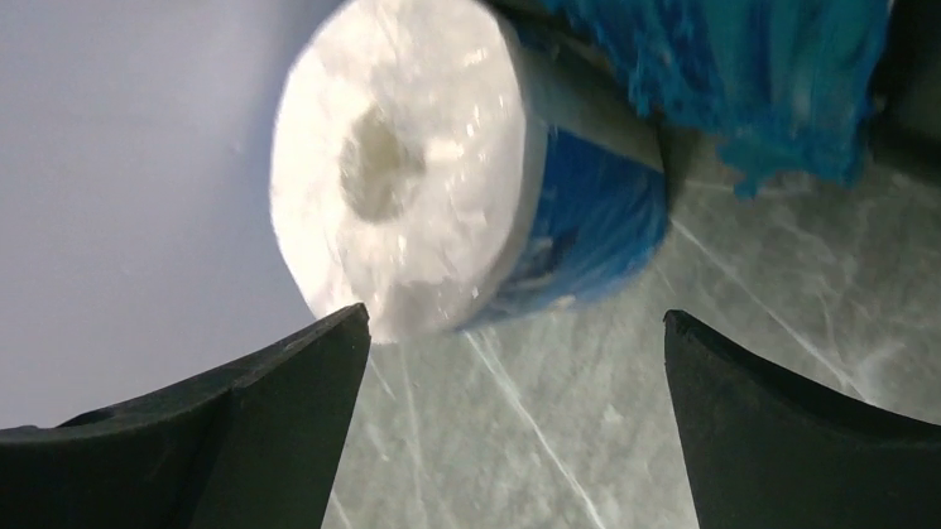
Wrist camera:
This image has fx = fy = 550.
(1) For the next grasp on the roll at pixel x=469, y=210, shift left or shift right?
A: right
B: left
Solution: B
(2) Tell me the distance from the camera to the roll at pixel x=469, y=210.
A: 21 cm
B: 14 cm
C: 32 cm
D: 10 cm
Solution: B
